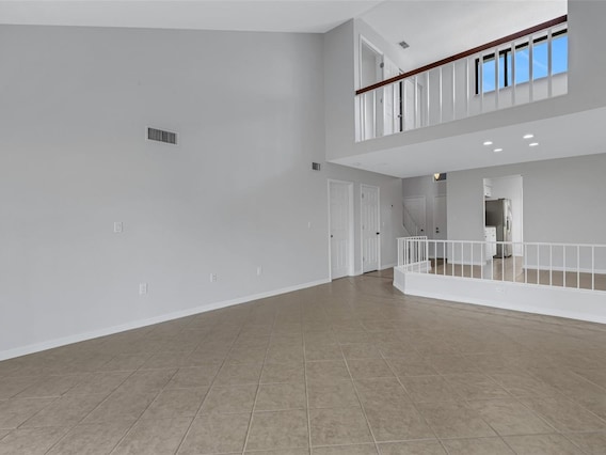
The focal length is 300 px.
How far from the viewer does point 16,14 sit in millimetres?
2952

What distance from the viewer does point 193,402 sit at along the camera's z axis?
6.85ft

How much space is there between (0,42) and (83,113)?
2.70 feet

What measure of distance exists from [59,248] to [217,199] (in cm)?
190

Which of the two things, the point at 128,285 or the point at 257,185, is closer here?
the point at 128,285

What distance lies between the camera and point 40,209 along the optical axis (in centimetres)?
317

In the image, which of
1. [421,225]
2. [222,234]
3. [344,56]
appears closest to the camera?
[222,234]

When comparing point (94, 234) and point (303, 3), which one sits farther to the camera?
point (303, 3)

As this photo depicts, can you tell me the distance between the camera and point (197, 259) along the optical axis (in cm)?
430

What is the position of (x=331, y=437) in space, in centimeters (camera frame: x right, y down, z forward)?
(16, 118, 167)

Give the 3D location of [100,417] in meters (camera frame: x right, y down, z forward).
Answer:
(-1.29, 1.22, 1.98)

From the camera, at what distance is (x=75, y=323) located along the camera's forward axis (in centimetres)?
336

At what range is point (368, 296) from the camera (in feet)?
16.1

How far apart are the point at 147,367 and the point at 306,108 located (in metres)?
4.92

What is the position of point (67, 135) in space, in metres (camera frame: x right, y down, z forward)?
(-2.53, -1.00, 3.34)

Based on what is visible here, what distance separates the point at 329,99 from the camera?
599 centimetres

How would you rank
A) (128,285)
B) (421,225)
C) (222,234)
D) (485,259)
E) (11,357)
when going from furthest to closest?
(421,225) > (485,259) > (222,234) > (128,285) > (11,357)

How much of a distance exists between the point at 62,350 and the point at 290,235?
3.42 meters

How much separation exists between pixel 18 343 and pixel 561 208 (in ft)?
29.2

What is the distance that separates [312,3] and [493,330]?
5279 mm

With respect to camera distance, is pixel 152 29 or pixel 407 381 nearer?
pixel 407 381

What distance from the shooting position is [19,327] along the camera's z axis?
307cm

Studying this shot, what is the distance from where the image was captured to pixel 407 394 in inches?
81.0
